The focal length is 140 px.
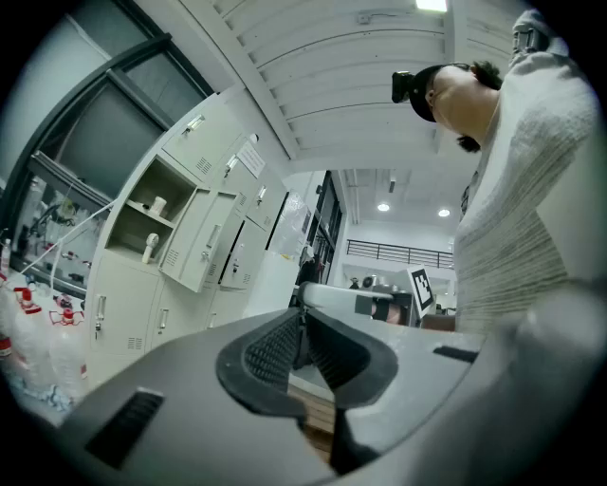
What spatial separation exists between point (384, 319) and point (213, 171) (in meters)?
0.876

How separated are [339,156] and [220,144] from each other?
5.085 feet

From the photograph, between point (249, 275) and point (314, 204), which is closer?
point (249, 275)

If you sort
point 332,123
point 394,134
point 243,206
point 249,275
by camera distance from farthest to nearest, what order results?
point 332,123
point 394,134
point 249,275
point 243,206

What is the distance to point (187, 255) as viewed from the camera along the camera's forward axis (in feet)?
1.555

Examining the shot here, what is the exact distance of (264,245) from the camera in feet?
3.523

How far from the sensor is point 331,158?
1787 millimetres

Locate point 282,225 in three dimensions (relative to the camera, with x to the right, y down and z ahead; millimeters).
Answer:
(-202, -156, 1321)

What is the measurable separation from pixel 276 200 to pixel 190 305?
36.73 inches

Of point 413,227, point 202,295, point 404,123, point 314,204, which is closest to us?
point 202,295

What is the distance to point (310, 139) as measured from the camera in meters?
1.772

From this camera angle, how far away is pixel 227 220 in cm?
52.3

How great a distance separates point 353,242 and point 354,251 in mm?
316

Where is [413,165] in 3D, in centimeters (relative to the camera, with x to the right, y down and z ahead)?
(135.3, -94.9, 139.2)

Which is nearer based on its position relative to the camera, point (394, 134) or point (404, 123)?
point (404, 123)

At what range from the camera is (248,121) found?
3.981 feet

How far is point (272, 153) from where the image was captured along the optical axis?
165.7cm

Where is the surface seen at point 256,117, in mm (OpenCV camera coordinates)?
(-534, -1418, 1273)

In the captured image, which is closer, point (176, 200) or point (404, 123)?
point (176, 200)

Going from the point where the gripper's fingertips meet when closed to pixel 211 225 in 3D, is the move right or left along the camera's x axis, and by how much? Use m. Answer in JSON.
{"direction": "left", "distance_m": 0.384}

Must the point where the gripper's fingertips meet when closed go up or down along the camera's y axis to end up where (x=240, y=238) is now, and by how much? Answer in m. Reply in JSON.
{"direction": "up", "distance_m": 0.075}

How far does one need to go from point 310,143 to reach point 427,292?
2.259 metres

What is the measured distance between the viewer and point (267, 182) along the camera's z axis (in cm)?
101.0

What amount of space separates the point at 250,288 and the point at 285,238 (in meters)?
0.592

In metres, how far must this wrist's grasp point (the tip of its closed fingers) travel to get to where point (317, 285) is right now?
0.039

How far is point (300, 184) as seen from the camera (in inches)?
94.39

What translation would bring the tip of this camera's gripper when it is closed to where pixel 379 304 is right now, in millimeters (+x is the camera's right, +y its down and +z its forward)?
(83, 21, 41)
